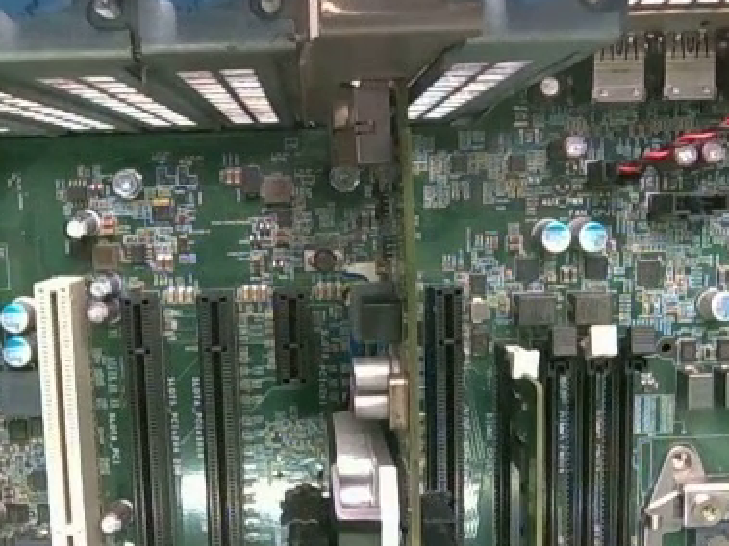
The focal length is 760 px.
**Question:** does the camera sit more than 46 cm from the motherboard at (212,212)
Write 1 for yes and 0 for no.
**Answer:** 0

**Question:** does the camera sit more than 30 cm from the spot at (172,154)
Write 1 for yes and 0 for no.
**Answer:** 0

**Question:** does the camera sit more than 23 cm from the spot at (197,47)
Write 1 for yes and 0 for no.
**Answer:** 0

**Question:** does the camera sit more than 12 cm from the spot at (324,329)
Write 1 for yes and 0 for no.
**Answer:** 1

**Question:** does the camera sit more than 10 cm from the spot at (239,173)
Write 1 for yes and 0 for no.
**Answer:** 1

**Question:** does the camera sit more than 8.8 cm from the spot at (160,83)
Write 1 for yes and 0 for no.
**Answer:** 1

